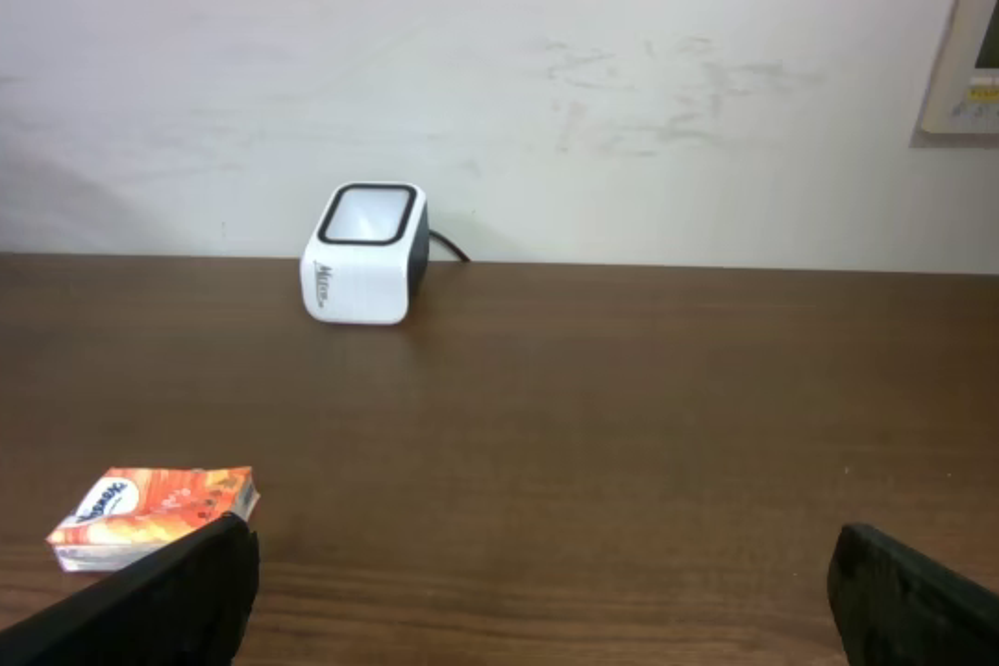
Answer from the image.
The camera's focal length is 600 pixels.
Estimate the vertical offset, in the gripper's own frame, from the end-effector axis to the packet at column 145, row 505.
Down by 128 millimetres

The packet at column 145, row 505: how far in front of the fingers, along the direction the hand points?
156 millimetres

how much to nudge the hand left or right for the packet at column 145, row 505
Left by 194 millimetres

